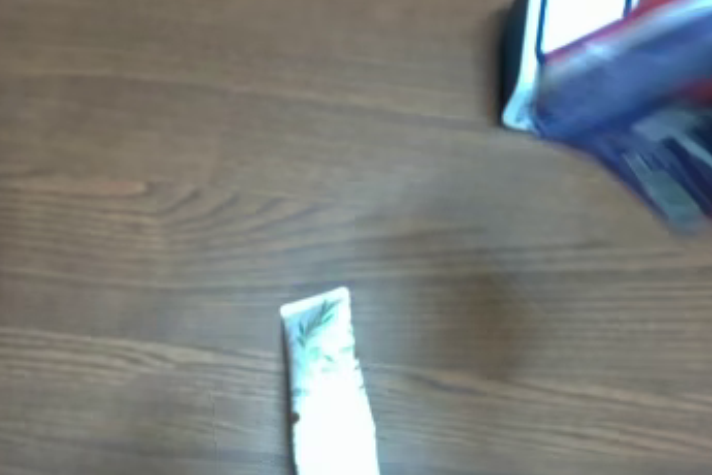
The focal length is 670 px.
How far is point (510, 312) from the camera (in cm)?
53.2
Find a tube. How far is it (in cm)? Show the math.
Location: (335, 442)
Opposite edges: (296, 458), (374, 449)
Apparent size = √((374 − 296)² + (458 − 449)²) = 79 px
Actual size ≈ 5.3 cm
Distance = focal length × actual size ÷ apparent size = 670 × 5.3 ÷ 79 = 44.9 cm
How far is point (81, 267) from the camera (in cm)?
49.6
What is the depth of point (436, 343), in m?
0.519
